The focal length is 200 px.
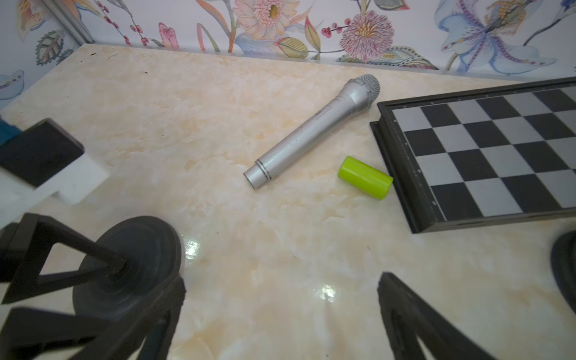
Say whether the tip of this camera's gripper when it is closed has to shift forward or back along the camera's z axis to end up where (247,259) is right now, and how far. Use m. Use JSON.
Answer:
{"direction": "forward", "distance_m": 0.141}

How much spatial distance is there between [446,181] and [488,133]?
0.323 feet

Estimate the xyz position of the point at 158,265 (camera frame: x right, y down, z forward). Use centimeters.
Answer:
(-12.4, 8.7, 20.4)

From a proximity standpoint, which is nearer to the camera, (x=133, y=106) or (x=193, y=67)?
(x=133, y=106)

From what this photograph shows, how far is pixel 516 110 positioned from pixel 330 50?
30.3cm

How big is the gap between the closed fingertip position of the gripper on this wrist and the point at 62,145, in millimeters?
141

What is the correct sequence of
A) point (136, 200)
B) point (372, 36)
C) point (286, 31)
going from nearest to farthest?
point (136, 200) → point (372, 36) → point (286, 31)

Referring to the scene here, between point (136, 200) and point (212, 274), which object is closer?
point (212, 274)

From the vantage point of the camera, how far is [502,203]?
210 millimetres

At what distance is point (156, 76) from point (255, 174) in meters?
0.338

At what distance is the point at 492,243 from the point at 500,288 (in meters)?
0.044

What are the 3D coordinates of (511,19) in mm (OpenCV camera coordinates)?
(358, -221, 312)

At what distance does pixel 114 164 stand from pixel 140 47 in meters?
0.374

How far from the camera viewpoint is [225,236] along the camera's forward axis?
252 mm

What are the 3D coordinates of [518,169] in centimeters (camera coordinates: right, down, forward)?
(26.8, -0.3, 22.8)

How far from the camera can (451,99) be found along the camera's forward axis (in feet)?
0.944

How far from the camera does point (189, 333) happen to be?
0.671ft

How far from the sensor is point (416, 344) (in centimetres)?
7.9

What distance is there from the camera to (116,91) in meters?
0.408

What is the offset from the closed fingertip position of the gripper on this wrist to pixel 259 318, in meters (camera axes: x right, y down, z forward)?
(-0.023, 0.089, 0.112)

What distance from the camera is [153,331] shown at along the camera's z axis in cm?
8.0

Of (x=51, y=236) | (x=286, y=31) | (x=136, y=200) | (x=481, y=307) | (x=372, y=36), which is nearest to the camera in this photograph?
(x=51, y=236)

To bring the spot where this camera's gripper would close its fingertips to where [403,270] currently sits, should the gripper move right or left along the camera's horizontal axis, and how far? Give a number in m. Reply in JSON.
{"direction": "right", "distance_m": 0.132}

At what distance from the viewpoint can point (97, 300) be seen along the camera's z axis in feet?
0.621

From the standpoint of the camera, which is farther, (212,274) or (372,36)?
(372,36)

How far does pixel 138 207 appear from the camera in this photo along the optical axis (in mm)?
276

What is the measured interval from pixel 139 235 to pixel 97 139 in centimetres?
23.5
